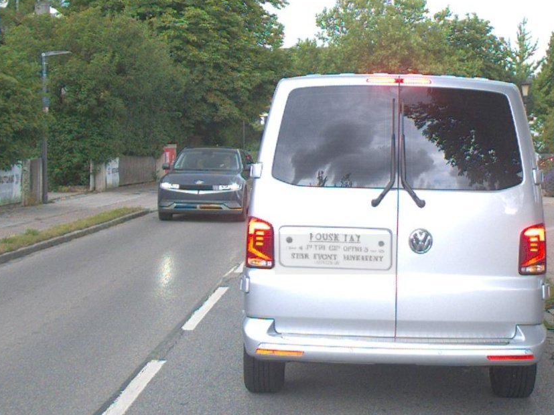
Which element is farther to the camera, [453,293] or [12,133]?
[12,133]

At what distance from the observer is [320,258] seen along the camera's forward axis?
618 cm

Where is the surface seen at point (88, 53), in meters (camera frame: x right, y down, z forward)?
(-6.26, -4.90, 36.22)

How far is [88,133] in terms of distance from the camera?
35.6 meters

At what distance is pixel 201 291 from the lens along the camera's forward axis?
474 inches

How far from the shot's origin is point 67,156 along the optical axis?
35.8m

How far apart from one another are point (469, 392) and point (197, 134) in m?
51.1

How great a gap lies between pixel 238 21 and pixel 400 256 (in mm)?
42835

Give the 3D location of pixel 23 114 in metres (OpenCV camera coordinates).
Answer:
(-5.67, -2.01, 24.58)

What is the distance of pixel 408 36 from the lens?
257ft

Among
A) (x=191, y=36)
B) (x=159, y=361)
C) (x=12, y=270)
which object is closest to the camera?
(x=159, y=361)

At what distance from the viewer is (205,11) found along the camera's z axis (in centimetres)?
4854

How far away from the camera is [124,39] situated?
120ft

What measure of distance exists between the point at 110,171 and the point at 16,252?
70.3 feet

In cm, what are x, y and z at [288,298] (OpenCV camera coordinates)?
(7, 49, 620)

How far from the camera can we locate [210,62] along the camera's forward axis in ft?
156

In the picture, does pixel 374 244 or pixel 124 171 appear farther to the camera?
pixel 124 171

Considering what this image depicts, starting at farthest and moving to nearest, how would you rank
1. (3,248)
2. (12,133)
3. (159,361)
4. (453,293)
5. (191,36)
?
(191,36) → (12,133) → (3,248) → (159,361) → (453,293)

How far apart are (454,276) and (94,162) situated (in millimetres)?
30820

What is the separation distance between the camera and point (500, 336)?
6064 mm

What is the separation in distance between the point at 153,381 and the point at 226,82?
41244 millimetres

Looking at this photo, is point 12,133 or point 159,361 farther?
point 12,133

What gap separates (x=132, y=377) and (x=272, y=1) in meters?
46.6
